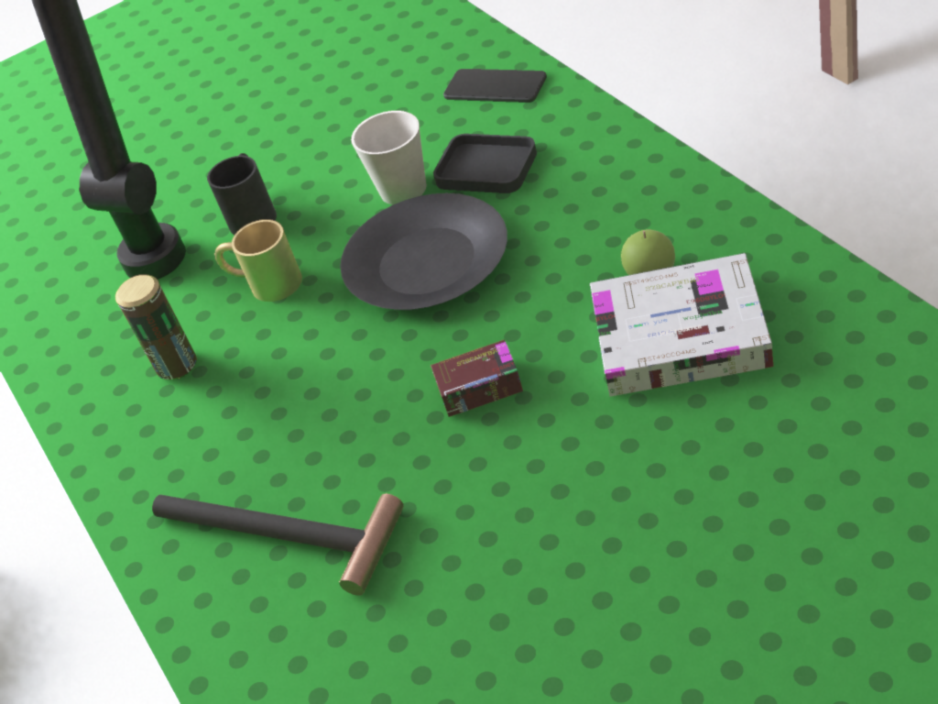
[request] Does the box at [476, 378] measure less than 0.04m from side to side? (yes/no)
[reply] No
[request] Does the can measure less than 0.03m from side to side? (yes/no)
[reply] No
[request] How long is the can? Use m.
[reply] 0.14m
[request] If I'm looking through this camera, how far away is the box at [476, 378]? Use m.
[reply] 1.49m
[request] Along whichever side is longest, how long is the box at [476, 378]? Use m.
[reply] 0.09m
